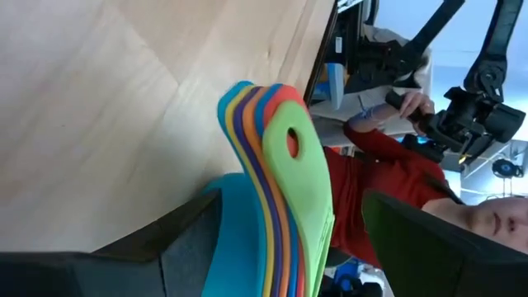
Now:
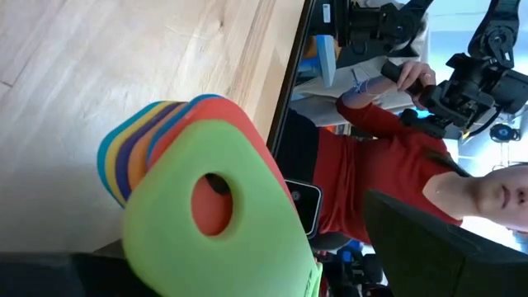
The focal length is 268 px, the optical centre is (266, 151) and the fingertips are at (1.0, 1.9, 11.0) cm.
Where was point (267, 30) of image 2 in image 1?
[296, 57]
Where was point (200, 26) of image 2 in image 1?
[256, 56]
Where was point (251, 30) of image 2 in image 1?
[285, 57]
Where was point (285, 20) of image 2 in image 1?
[309, 49]
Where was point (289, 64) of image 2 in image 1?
[307, 85]
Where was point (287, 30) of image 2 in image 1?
[309, 57]
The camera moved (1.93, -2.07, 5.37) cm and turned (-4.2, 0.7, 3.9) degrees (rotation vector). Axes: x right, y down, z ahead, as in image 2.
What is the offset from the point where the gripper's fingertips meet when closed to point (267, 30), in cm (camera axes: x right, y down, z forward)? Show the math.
In image 1: (296, 57)
Lens distortion: small
Without the rotation = (296, 57) rotated by (4.2, -0.7, -3.9) degrees = (286, 33)
Parallax in x = 286 - 267 = 19 px
Pixels from centre = 286 - 266 = 20 px
Depth = (focal length * move right - pixels from centre * move ahead) / parallax = (268 * 1.93 - 20 * 5.37) / 19 = (517.24 - 107.4) / 19 = 409.84 / 19 = 21.6 cm
Right of the camera = (x - centre x) * depth / focal length = (267 - 266) * 21.6 / 268 = 0.1 cm
Down from the camera = (y - centre y) * depth / focal length = (30 - 151) * 21.6 / 268 = -9.8 cm
Offset = (right, down, depth) - fingertips = (0.1, -9.8, 21.6) - (1.0, 1.9, 11.0) = (-0.9, -11.7, 10.6) cm
Between the fingers? no
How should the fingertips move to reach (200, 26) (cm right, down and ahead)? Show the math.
In image 1: (256, 56)
Lens distortion: small
Without the rotation = (256, 56) rotated by (4.2, -0.7, -3.9) degrees = (245, 34)
Parallax in x = 245 - 200 = 45 px
Pixels from centre = 245 - 266 = -21 px
Depth = (focal length * move right - pixels from centre * move ahead) / parallax = (268 * 1.93 - (-21) * 5.37) / 45 = (517.24 - (-112.77)) / 45 = 630.01 / 45 = 14.0 cm
Right of the camera = (x - centre x) * depth / focal length = (200 - 266) * 14.0 / 268 = -3.4 cm
Down from the camera = (y - centre y) * depth / focal length = (26 - 151) * 14.0 / 268 = -6.5 cm
Offset = (right, down, depth) - fingertips = (-3.4, -6.5, 14.0) - (1.0, 1.9, 11.0) = (-4.4, -8.4, 3.0) cm
Between the fingers? no
